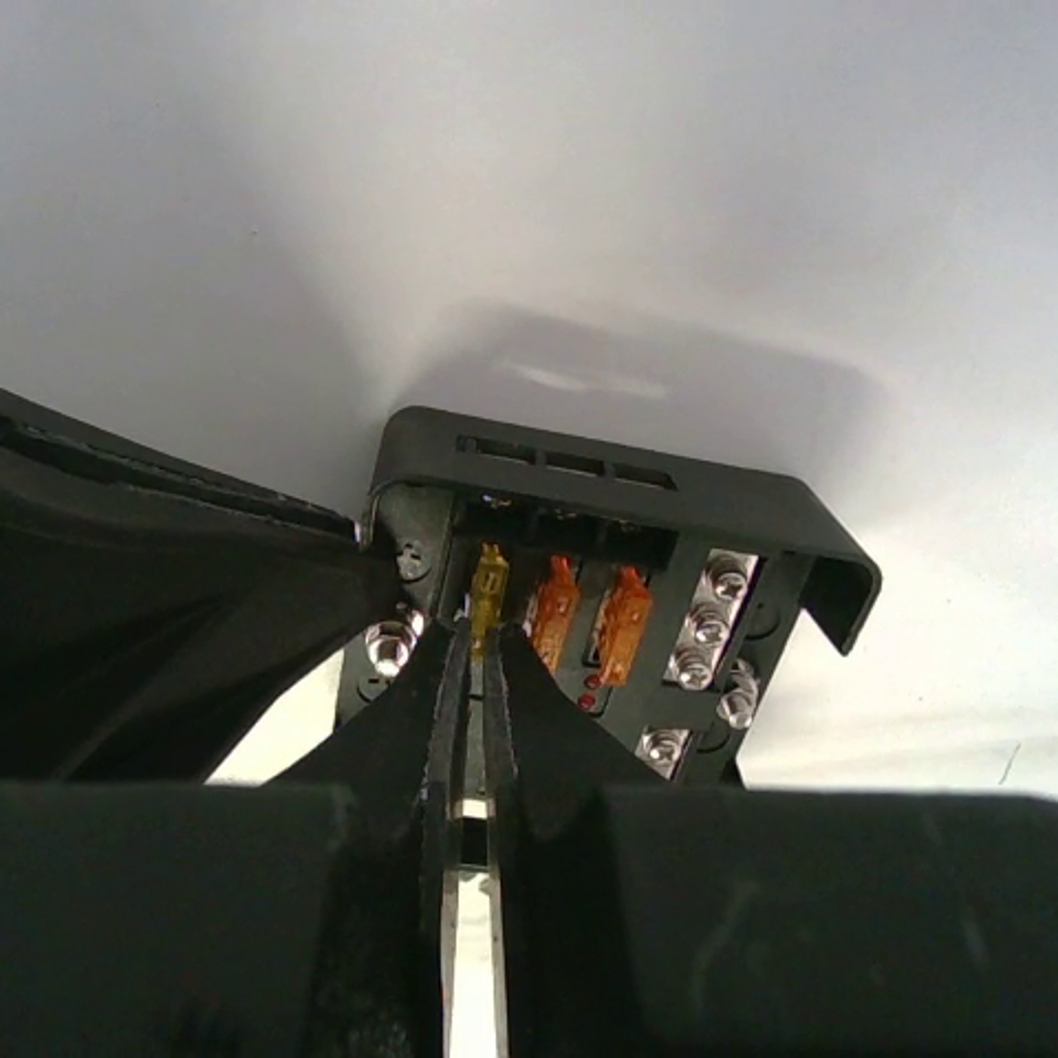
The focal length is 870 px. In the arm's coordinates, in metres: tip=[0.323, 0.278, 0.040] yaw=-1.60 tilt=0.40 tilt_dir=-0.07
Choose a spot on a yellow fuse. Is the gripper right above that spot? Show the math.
Yellow fuse: pixel (492, 571)
Where the gripper would land: (461, 551)
Gap right in the picture ≈ 0.006 m
Gap up in the picture ≈ 0.011 m, after correcting for the viewing angle (in raw pixels, the point is below the landing spot)
Picture right, in the arm's axes = (cos(yaw), sin(yaw)) = (cos(-1.60), sin(-1.60)) = (-0.029, -1.000)
Picture up, in the arm's axes = (-sin(yaw), cos(yaw)) = (1.000, -0.029)
Move = gap right × picture right + gap up × picture up = 0.006 × (-0.029, -1.000) + 0.011 × (1.000, -0.029) = (0.011, -0.006) m
Target = tip + move = (0.323, 0.278) + (0.011, -0.006) = (0.334, 0.272) m
Distance to move = √(0.011² + (-0.006)²) = 0.013 m
Lined up (within 0.02 m)? 0.013 < 0.02, so yes
